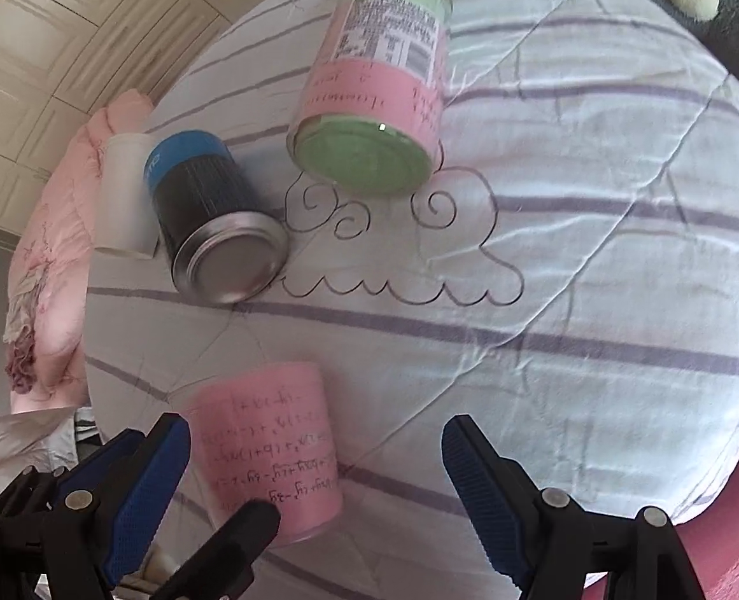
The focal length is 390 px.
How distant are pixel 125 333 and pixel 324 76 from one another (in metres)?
0.258

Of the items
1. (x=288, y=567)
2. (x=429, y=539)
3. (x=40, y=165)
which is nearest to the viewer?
(x=429, y=539)

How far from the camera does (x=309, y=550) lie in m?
0.159

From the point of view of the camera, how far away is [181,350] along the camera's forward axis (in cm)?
23.9

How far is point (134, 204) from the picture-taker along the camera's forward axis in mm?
256

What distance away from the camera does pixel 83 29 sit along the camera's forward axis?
1.098 m

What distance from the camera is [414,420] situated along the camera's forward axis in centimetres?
15.8

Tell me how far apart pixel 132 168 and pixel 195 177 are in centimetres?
11.0

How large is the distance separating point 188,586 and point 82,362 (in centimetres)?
100.7

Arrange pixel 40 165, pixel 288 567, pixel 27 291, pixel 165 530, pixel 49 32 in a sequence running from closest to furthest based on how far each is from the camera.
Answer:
pixel 288 567, pixel 165 530, pixel 27 291, pixel 49 32, pixel 40 165

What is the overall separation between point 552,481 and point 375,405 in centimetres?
8.3

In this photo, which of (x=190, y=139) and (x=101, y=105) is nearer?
(x=190, y=139)

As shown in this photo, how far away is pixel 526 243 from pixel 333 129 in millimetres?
92

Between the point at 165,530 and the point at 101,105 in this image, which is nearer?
the point at 165,530

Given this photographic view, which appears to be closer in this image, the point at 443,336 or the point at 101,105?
the point at 443,336

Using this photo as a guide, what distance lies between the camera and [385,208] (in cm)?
19.6

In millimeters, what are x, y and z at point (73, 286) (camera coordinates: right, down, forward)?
(-694, -42, 738)

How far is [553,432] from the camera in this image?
13.2 centimetres

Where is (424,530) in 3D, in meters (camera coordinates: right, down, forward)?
(0.025, 0.094, 0.141)

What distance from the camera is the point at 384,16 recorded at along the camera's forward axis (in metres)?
0.150

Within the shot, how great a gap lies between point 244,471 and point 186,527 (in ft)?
0.385

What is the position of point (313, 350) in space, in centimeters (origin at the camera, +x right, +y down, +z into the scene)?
(-2.7, 2.5, 19.1)

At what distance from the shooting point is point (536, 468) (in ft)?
0.428
